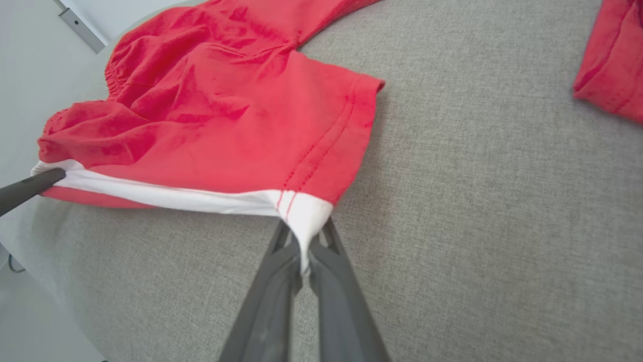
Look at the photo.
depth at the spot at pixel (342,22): 9 inches
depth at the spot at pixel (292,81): 7 inches
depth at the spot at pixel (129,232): 8 inches
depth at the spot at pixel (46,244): 10 inches
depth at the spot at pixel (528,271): 4 inches
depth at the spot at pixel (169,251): 7 inches
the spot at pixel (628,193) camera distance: 4 inches
